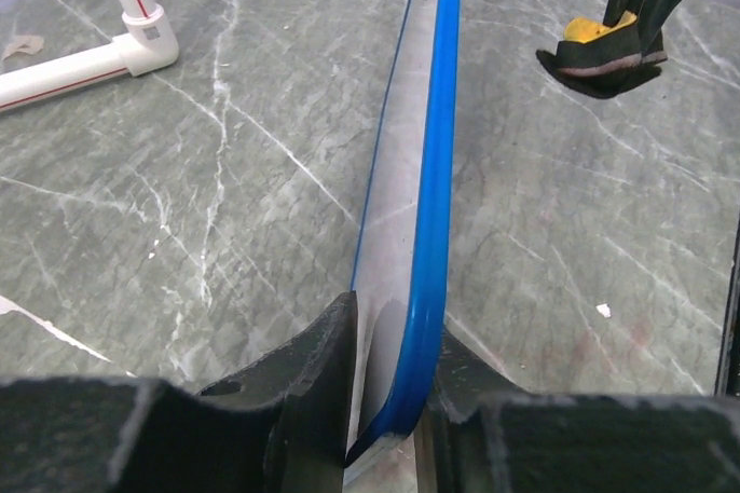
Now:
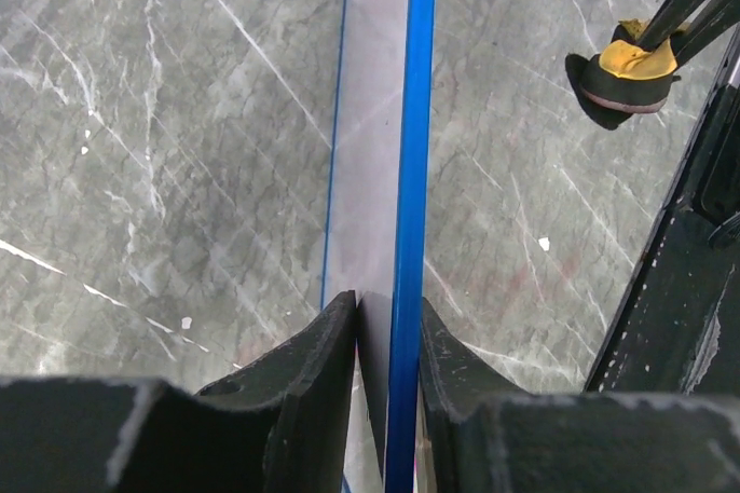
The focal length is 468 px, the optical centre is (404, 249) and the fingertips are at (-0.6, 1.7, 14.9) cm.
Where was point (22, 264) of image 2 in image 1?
[76, 354]
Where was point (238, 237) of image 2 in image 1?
[277, 321]
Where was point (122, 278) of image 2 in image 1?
[162, 364]
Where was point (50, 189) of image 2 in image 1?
[116, 288]
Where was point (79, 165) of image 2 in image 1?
[144, 267]
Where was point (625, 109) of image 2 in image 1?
[600, 71]
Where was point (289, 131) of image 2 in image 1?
[329, 226]
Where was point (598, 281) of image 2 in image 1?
[680, 346]
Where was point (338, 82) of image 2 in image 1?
[370, 184]
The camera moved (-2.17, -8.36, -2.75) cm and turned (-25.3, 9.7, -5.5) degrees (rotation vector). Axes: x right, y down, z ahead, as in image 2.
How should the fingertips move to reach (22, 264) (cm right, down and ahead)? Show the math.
Match in image 1: (76, 354)
Lens distortion: small
With the camera's turn undone = (76, 354) rotated by (25.3, -9.7, 5.5) degrees = (-66, 101)
Shift in y = 101 − 264 = -163 px
Pixels from centre = 101 − 249 = -148 px
Depth = (focal length × move down − pixels from centre × move ahead) ÷ shift = (468 × (-8.36) − (-148) × (-2.75)) ÷ (-163) = (-3912.48 − 407) ÷ (-163) = -4319.48 ÷ (-163) = 26.5 cm
Right of the camera ≈ -22.0 cm
Down from the camera ≈ 0.9 cm
From the fingertips = (right, down, depth) − fingertips = (-22.0, 0.9, 26.5) − (-0.6, 1.7, 14.9) = (-21.4, -0.8, 11.6) cm
If I closed now, would that point be between the fingertips? no
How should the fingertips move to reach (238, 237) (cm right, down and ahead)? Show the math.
Match in image 1: (277, 321)
Lens distortion: small
With the camera's turn undone = (277, 321) rotated by (25.3, -9.7, 5.5) degrees = (182, 89)
Shift in y = 89 − 237 = -148 px
Pixels from centre = 89 − 249 = -160 px
Depth = (focal length × move down − pixels from centre × move ahead) ÷ shift = (468 × (-8.36) − (-160) × (-2.75)) ÷ (-148) = (-3912.48 − 440) ÷ (-148) = -4352.48 ÷ (-148) = 29.4 cm
Right of the camera = (x − centre x) × depth ÷ focal length = (238 − 404) × 29.4 ÷ 468 = -10.4 cm
Down from the camera = (y − centre y) × depth ÷ focal length = (237 − 249) × 29.4 ÷ 468 = -0.8 cm
From the fingertips = (right, down, depth) − fingertips = (-10.4, -0.8, 29.4) − (-0.6, 1.7, 14.9) = (-9.8, -2.5, 14.5) cm
If I closed now, would that point be between the fingertips? no
